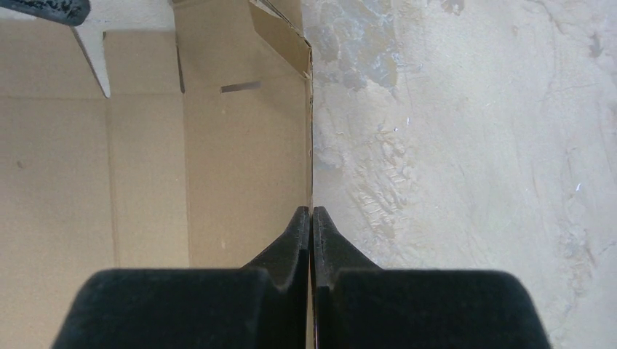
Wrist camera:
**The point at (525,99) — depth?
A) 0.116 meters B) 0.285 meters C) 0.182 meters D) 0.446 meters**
B

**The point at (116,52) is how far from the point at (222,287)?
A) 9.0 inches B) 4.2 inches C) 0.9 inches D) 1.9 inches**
A

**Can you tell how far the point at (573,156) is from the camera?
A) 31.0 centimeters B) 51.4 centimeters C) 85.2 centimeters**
A

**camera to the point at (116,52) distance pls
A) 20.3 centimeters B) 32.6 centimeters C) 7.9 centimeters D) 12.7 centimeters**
A

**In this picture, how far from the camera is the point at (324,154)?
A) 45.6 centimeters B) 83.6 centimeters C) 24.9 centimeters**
C

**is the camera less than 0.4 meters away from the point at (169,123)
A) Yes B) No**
A

